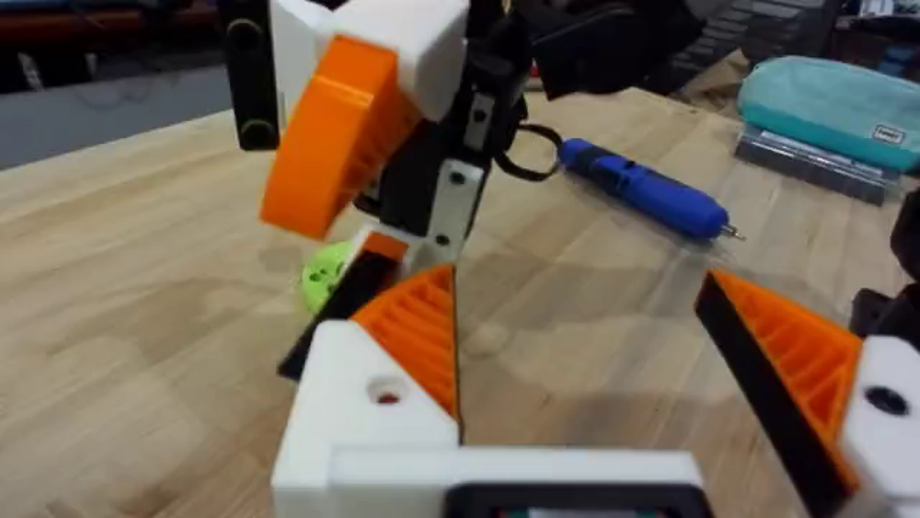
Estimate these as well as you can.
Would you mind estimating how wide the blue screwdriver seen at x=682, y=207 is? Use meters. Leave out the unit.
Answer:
0.043
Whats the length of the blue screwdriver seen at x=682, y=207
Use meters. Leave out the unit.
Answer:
0.217
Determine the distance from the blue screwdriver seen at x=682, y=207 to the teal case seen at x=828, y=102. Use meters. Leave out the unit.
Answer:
0.347
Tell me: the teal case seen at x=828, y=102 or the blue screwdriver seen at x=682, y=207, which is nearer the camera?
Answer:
blue screwdriver
